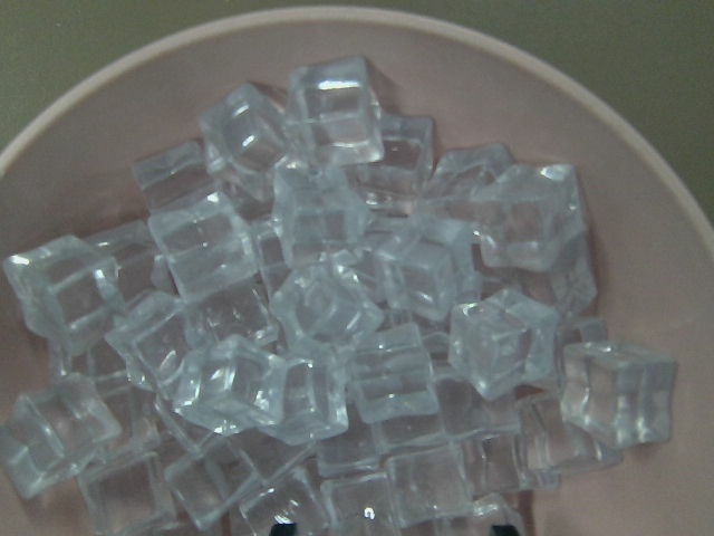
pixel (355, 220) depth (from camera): 15cm
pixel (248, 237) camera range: 15cm
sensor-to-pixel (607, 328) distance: 16cm
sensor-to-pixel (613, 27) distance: 22cm
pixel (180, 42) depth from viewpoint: 12cm
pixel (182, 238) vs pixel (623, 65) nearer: pixel (182, 238)
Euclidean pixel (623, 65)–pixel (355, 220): 15cm
